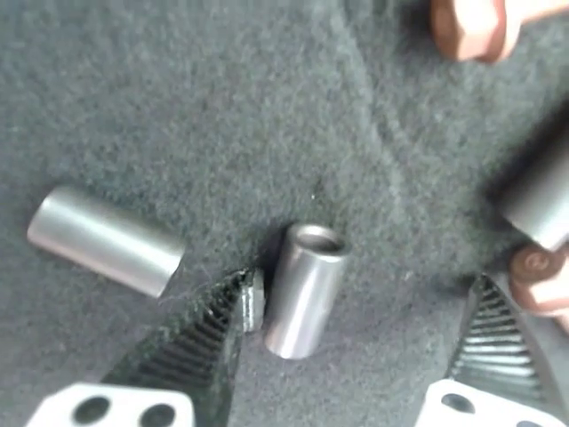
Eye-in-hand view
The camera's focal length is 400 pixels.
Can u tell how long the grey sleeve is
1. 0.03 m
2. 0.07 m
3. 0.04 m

3

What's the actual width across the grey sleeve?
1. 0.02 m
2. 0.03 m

1

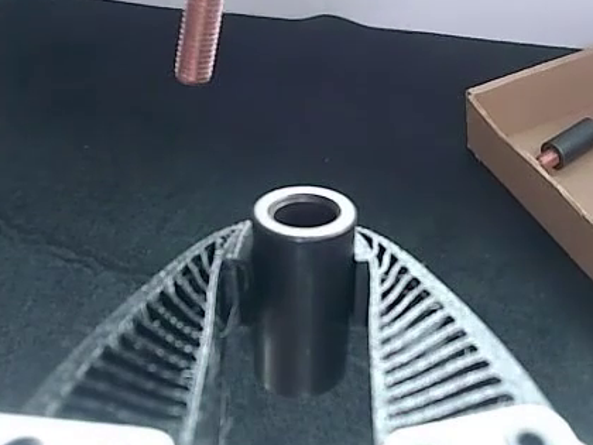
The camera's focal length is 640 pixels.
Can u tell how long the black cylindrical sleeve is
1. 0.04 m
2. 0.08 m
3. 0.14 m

1

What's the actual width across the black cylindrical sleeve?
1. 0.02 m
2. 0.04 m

1

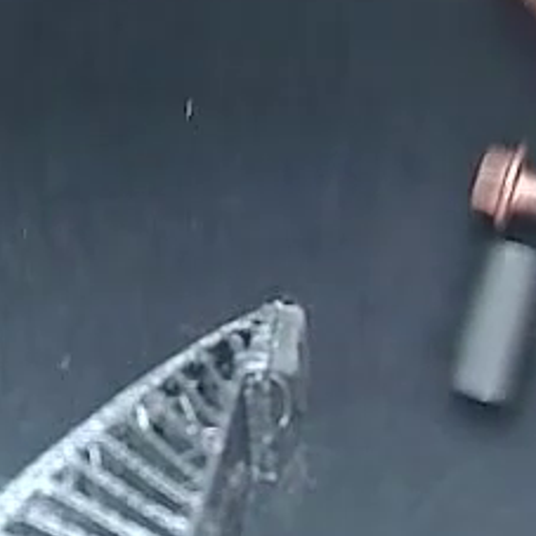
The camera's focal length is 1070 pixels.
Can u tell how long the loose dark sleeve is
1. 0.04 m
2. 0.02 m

1

